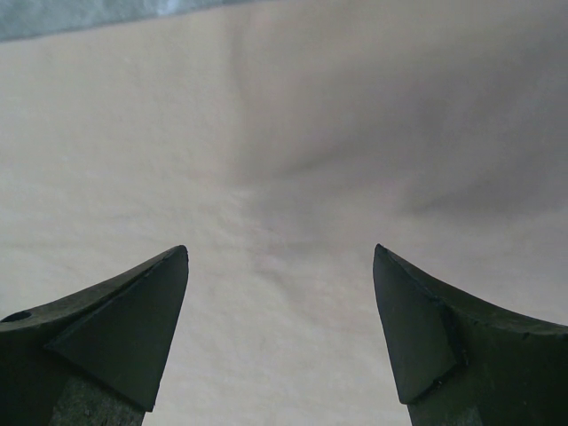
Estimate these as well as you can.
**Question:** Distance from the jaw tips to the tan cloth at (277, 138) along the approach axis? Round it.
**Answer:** 5 centimeters more.

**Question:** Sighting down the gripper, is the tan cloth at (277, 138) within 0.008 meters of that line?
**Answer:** No

